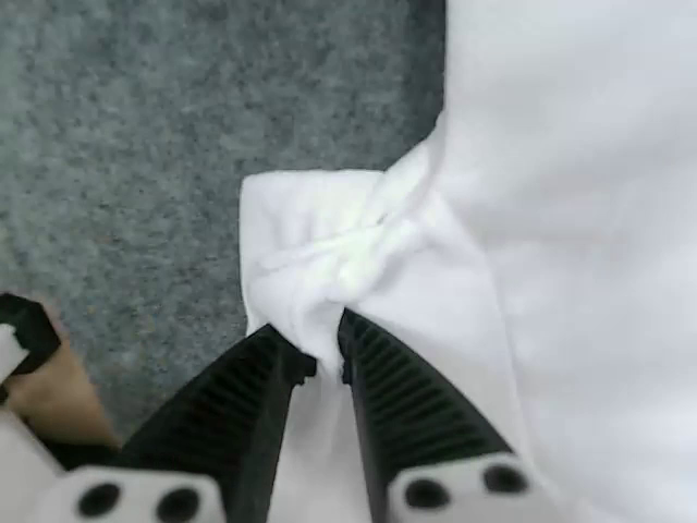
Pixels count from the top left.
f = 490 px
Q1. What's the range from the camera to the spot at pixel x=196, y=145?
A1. ~4in

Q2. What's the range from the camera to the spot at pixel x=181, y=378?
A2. ~5in

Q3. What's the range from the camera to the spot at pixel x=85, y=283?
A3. ~5in

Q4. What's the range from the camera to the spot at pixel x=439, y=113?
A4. ~4in

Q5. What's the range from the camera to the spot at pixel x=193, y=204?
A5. ~4in

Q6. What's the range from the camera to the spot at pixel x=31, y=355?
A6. ~5in

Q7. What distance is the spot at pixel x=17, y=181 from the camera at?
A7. ~4in

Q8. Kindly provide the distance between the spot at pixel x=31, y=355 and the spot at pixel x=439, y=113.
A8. ~4in

